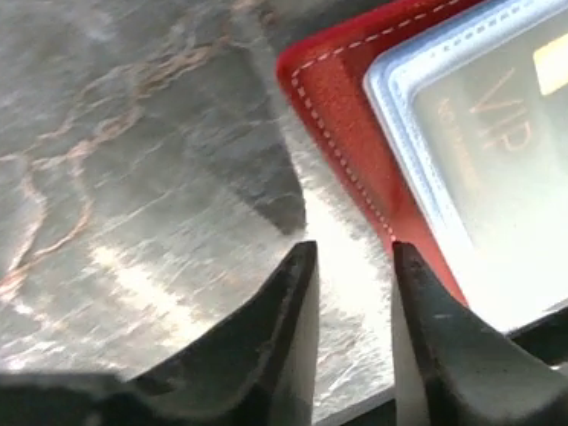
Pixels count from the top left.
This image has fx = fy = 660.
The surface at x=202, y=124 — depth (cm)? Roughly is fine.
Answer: Around 13 cm
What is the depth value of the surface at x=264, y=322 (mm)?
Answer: Around 100 mm
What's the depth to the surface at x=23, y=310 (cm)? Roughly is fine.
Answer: Around 16 cm
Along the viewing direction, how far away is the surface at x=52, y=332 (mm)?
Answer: Around 164 mm
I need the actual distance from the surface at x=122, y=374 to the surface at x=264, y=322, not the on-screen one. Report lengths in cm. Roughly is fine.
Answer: Around 9 cm
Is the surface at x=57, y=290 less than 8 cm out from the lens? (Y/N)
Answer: N
